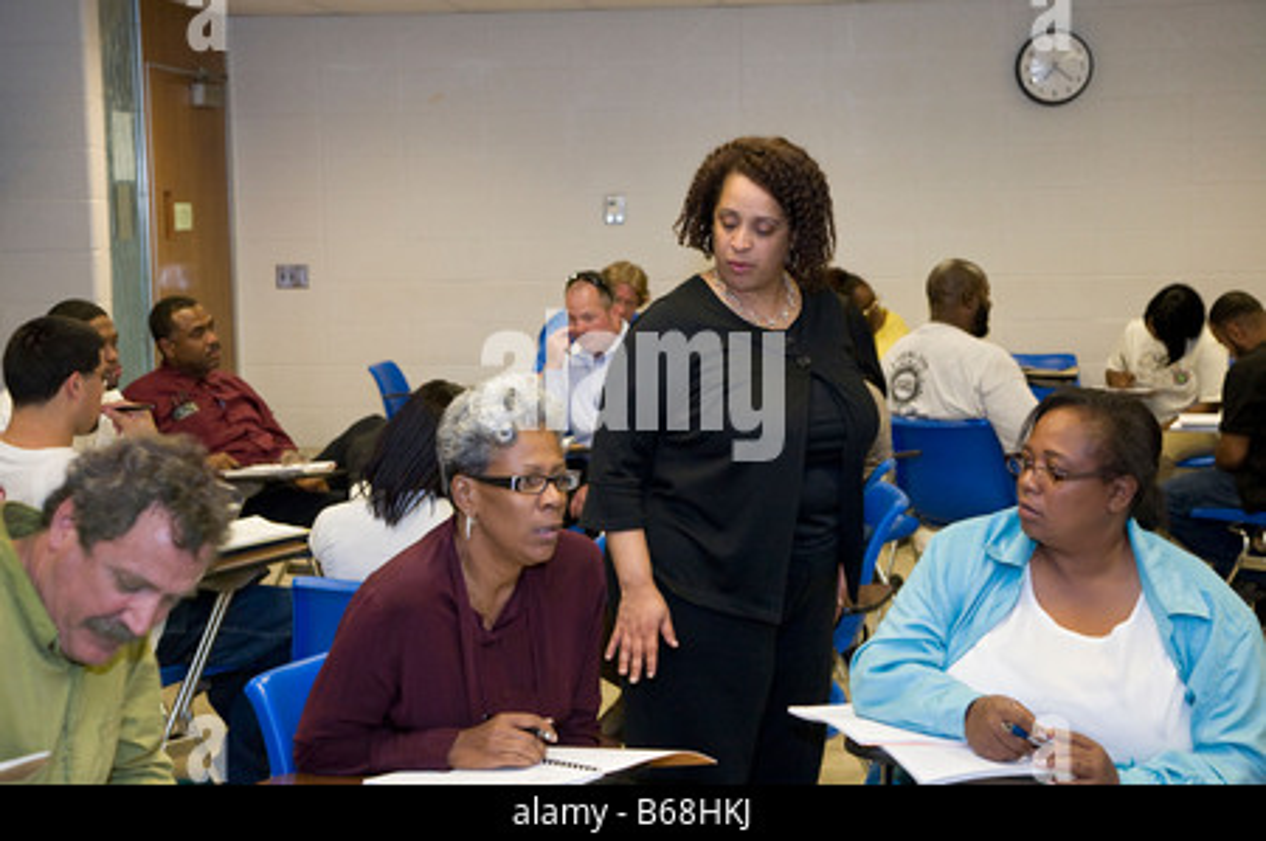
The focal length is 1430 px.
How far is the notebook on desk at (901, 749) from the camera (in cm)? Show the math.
Edge pixels: (790, 708), (1043, 781)
Physical size ≈ 36.7 cm
Apparent size = √((1043 − 790)² + (781 − 708)²) = 263 px
Depth = focal length × physical size ÷ apparent size = 1430 × 36.7 ÷ 263 = 199.5 cm
